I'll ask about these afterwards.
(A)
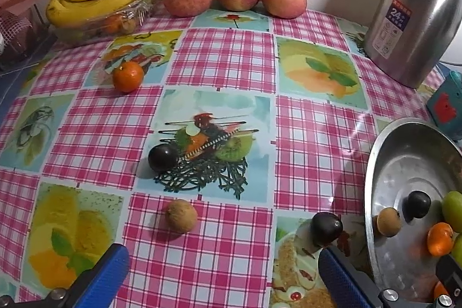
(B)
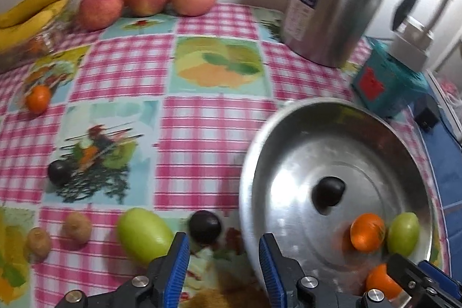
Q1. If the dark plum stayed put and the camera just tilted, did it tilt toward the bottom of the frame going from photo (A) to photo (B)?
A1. no

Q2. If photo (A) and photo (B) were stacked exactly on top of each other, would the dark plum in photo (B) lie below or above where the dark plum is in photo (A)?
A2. below

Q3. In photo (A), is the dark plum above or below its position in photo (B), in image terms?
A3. above

